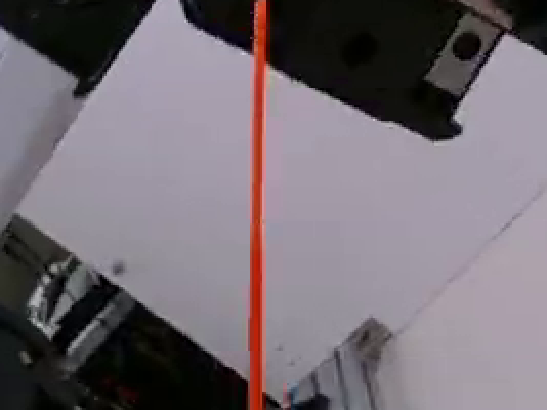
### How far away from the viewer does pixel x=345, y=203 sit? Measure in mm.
around 881 mm

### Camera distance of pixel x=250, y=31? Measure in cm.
around 13.6 cm

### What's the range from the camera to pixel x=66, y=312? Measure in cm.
around 195.1 cm

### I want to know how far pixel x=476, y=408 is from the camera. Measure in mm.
around 749 mm

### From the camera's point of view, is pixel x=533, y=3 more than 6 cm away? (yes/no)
yes

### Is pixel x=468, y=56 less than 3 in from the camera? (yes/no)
no

